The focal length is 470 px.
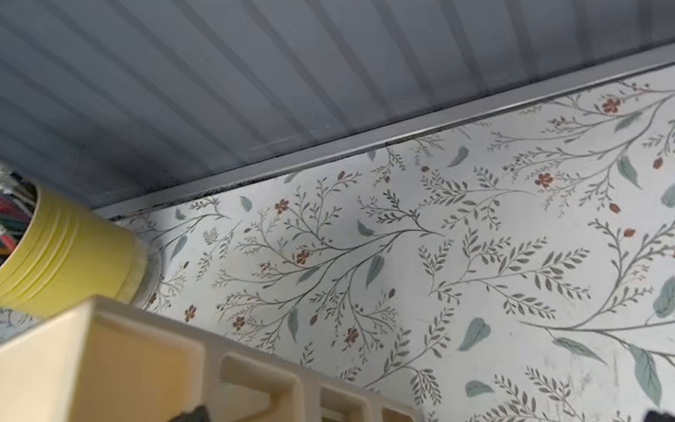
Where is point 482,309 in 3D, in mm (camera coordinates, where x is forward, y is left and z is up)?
(389, -124, -77)

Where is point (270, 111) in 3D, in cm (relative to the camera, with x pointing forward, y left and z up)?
(56.4, 7.3, 10.8)

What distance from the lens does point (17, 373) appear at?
8.04 inches

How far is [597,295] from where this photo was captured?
1.118 feet

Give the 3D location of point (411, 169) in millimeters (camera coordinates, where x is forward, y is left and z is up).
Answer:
(490, -79, 41)

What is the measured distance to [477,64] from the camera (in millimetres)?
460

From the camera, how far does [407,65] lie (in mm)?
476

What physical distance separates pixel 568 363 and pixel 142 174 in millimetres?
586

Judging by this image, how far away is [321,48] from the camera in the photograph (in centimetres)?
47.3

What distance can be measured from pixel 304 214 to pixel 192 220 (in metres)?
0.170

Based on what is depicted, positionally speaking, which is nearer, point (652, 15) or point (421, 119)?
point (652, 15)

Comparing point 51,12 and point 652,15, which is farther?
point 51,12

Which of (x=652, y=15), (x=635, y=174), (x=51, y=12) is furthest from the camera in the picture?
(x=51, y=12)

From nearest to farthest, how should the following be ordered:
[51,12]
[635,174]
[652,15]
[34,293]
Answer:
[635,174] → [652,15] → [51,12] → [34,293]

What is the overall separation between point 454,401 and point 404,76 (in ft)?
0.979

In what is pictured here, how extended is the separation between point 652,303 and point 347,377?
0.259 m

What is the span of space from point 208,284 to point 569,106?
0.430 m

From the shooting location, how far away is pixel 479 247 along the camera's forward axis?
413 millimetres

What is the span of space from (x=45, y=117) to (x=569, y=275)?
0.604 m

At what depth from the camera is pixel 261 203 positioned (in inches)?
23.13

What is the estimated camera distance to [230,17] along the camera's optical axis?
1.506 feet

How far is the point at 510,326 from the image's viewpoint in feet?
1.216

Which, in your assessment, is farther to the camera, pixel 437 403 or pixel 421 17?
pixel 421 17
